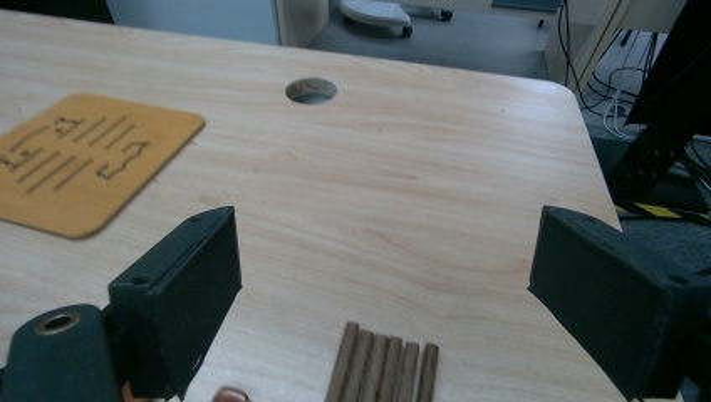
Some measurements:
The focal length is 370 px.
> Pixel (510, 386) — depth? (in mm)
169mm
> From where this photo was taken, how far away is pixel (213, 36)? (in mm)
1566mm
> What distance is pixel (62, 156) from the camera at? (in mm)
271mm
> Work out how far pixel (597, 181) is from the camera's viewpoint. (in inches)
10.5in
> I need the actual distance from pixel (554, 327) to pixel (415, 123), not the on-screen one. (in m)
0.190m
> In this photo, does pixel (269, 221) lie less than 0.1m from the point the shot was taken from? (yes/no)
no
